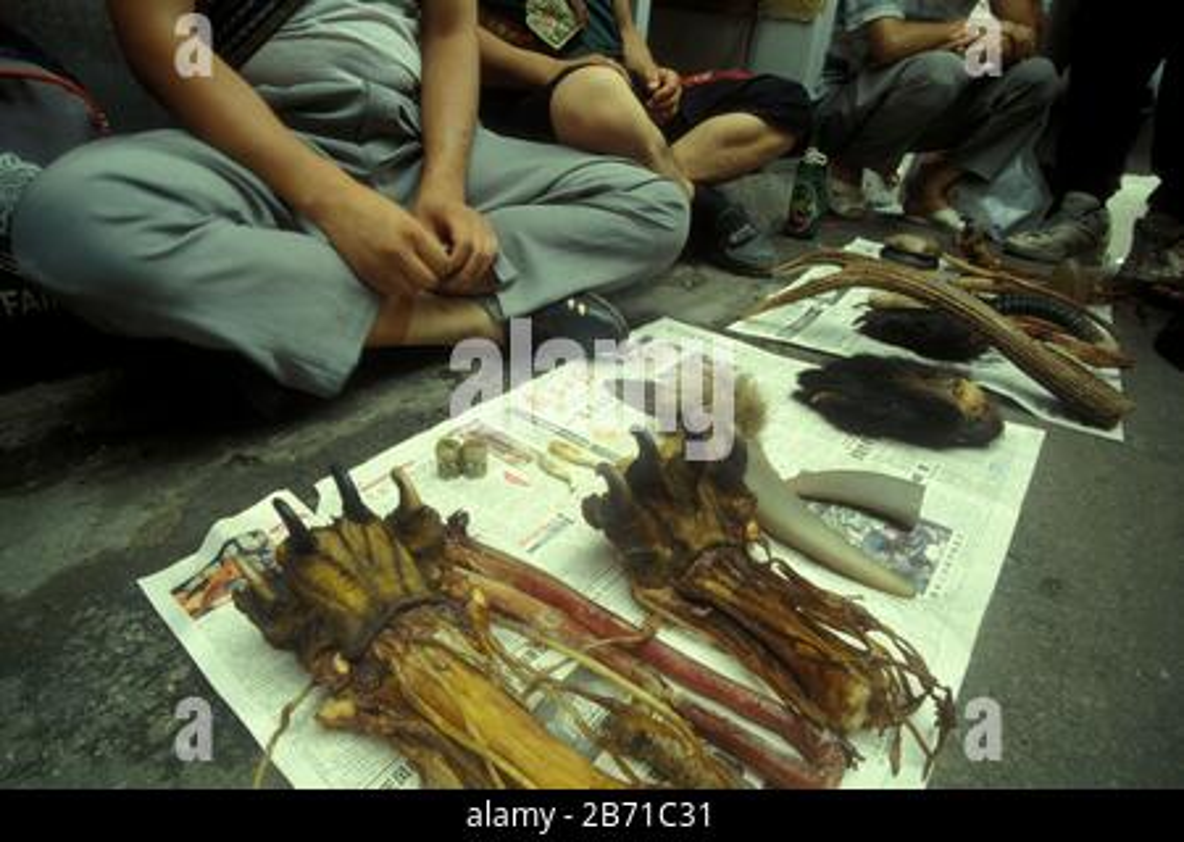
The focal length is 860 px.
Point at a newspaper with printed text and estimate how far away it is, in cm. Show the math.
Pixel: (582, 551)
Edges: (148, 598), (1024, 488)
Size in the image = √((1024 − 148)² + (598 − 488)²) = 883 px
Actual size ≈ 73.8 cm
Distance from the camera = focal length × actual size ÷ size in the image = 860 × 73.8 ÷ 883 = 71.9 cm
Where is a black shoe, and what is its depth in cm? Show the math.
Pixel: (580, 322)
Edges: (532, 322), (627, 322)
Size in the image = 627 − 532 = 95 px
Actual size ≈ 10.8 cm
Distance from the camera = focal length × actual size ÷ size in the image = 860 × 10.8 ÷ 95 = 97.8 cm
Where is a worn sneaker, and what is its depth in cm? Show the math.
Pixel: (1066, 232)
Edges: (1009, 253), (1109, 219)
Size in the image = √((1109 − 1009)² + (253 − 219)²) = 106 px
Actual size ≈ 20.2 cm
Distance from the camera = focal length × actual size ÷ size in the image = 860 × 20.2 ÷ 106 = 163.9 cm
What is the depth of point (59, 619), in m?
0.62
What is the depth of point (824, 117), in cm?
184.9
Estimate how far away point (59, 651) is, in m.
0.60
